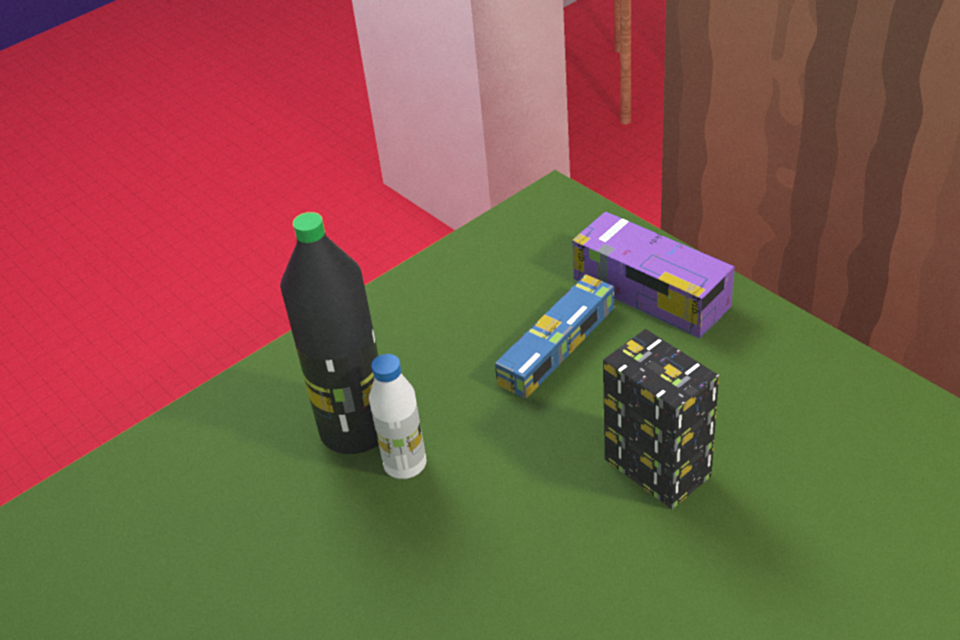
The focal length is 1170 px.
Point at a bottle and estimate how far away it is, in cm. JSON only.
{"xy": [331, 336], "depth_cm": 124.4}
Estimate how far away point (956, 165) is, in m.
1.507
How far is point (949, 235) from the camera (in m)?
1.572
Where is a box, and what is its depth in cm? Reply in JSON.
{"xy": [655, 273], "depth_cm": 145.8}
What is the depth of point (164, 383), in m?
2.589
